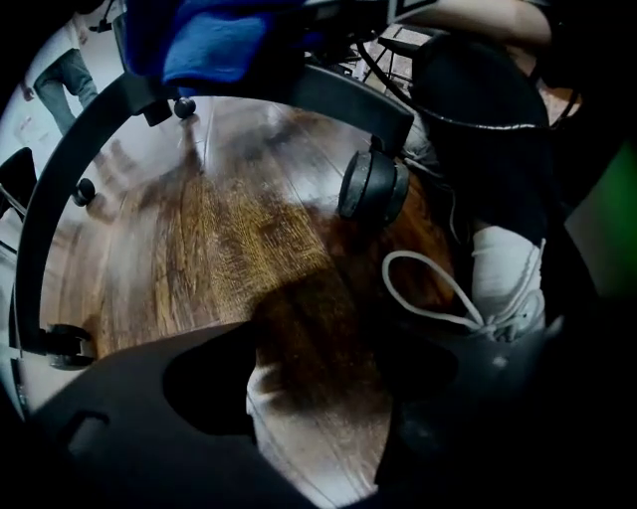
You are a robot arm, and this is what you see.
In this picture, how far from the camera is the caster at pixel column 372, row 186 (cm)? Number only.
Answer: 9.8
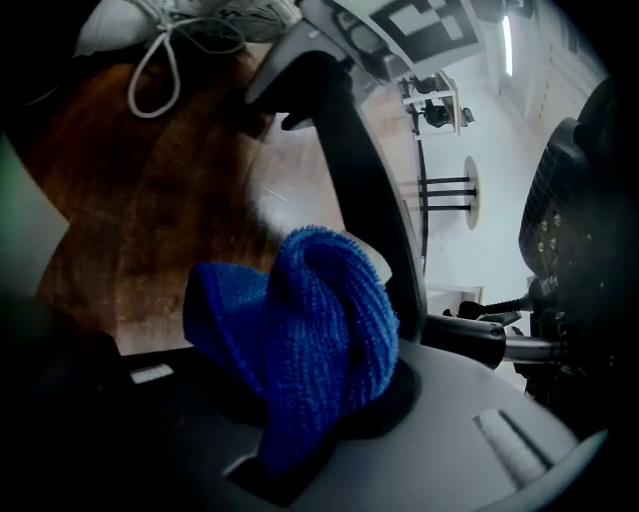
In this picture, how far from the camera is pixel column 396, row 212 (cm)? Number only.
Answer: 10.1
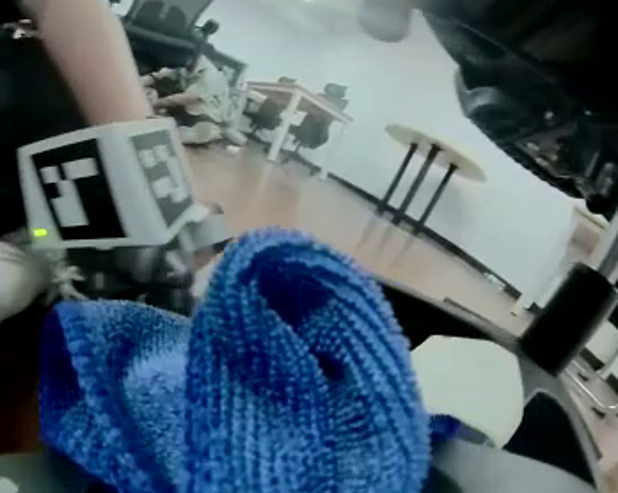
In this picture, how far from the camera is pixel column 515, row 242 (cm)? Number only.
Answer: 206.7
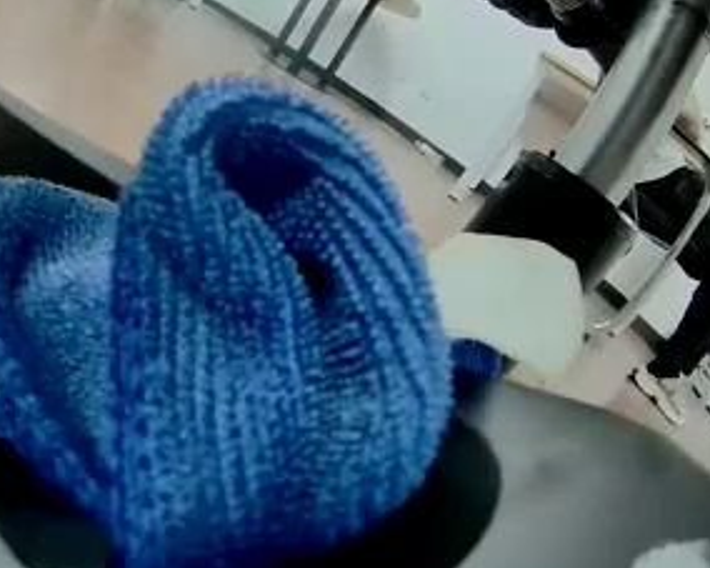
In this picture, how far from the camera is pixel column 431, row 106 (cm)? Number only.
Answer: 228.8
